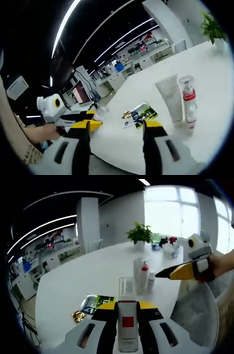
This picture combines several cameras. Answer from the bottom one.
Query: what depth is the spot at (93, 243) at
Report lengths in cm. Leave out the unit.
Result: 115.8
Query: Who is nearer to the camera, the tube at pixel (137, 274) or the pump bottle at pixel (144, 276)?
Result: tube
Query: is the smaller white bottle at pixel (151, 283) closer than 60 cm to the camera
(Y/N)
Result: Y
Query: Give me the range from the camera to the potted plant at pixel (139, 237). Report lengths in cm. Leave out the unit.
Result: 89.7
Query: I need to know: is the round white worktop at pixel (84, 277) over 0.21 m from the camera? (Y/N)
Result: Y
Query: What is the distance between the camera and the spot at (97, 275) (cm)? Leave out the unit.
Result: 53.4
